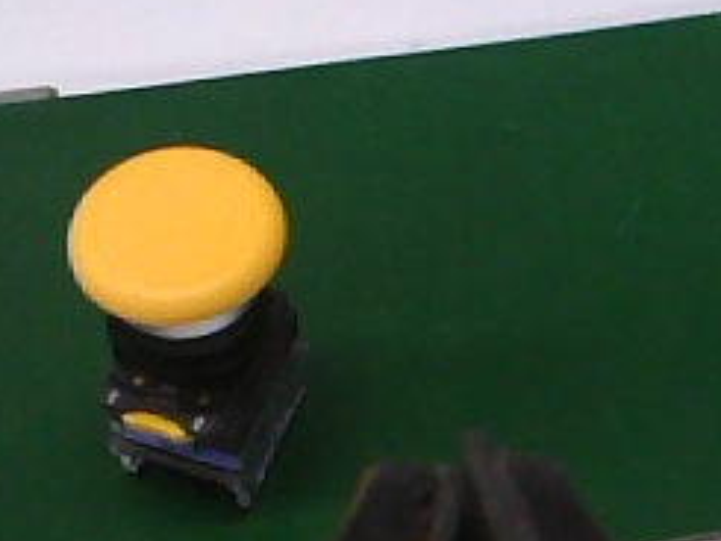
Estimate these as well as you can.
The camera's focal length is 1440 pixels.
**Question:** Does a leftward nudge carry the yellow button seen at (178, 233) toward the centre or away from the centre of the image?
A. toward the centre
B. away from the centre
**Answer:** B.

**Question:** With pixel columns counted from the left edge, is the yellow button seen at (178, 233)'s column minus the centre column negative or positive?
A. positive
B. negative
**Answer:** B.

